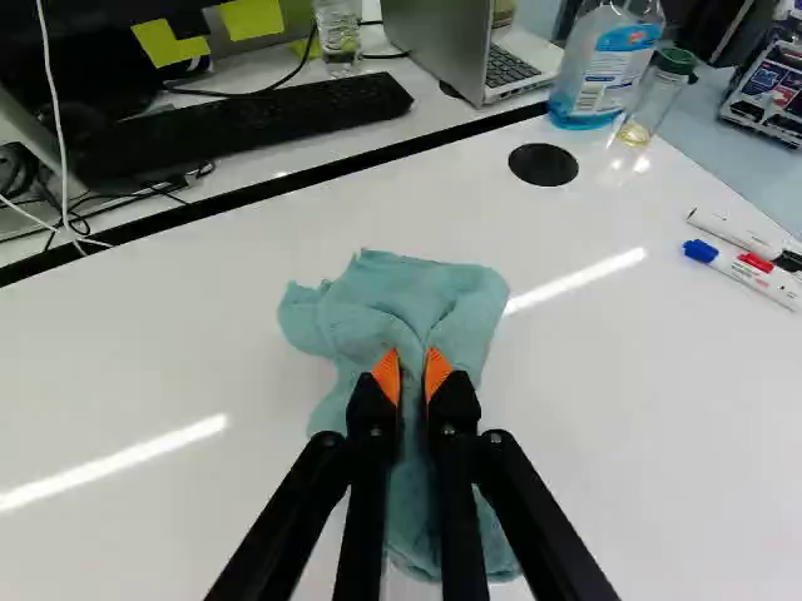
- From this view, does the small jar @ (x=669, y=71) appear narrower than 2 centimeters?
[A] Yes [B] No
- [B] No
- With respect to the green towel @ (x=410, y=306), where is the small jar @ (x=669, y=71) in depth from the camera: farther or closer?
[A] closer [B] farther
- [B] farther
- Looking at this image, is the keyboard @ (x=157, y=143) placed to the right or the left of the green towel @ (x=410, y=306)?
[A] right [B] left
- [B] left
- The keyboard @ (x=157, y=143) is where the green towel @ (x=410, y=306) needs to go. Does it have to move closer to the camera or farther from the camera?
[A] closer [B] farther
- [B] farther
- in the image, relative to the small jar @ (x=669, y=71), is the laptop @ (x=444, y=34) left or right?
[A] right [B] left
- [B] left
